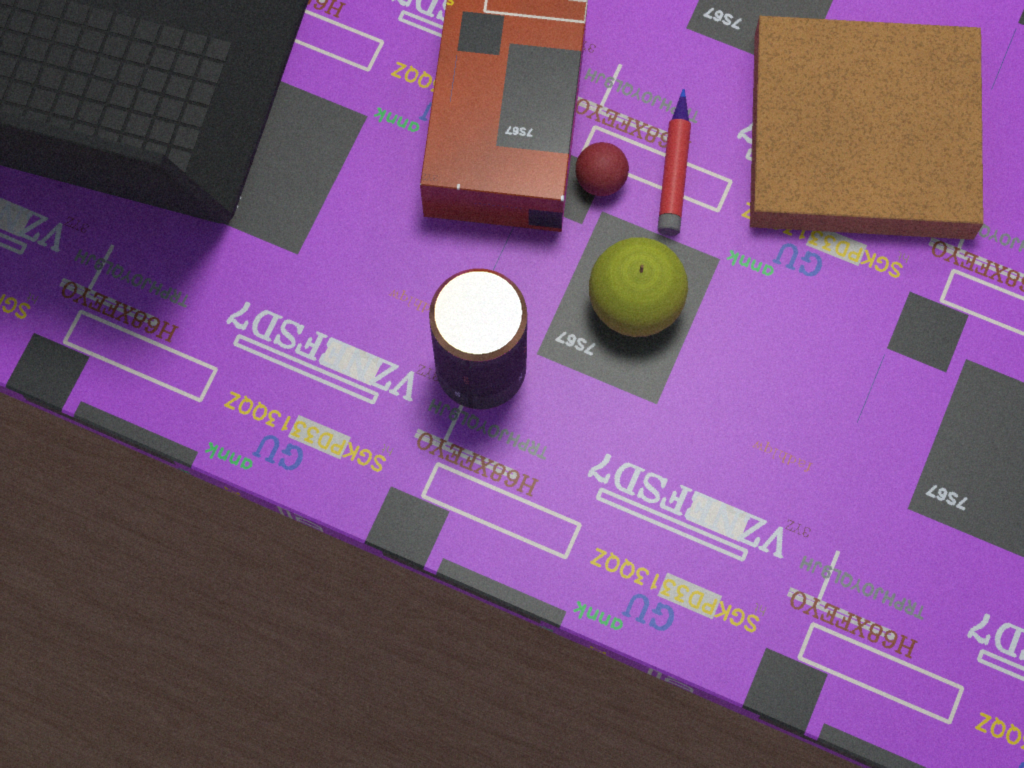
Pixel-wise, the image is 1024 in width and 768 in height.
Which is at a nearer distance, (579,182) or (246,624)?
(579,182)

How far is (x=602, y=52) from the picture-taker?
4.921 ft

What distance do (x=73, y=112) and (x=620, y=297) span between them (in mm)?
441

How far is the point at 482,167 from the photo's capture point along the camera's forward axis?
1.405 m

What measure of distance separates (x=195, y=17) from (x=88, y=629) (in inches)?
40.89

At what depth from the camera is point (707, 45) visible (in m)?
1.502

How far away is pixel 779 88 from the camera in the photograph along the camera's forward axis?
57.27 inches

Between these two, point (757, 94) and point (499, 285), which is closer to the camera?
point (499, 285)

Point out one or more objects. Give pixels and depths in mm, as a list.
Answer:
- marker [675, 170]: 1453 mm
- box [867, 128]: 1445 mm

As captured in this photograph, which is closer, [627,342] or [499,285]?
[499,285]

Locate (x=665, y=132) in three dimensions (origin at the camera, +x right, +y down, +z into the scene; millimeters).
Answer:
(116, -190, 1480)

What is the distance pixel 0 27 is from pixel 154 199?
202 mm

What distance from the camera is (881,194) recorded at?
1.429m

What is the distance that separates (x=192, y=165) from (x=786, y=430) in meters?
0.481

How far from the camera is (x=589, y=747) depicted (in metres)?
2.281

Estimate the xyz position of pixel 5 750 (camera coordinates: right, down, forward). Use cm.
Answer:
(-59.1, 42.7, 228.1)

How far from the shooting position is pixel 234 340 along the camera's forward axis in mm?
1432

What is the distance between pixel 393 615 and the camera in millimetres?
2327
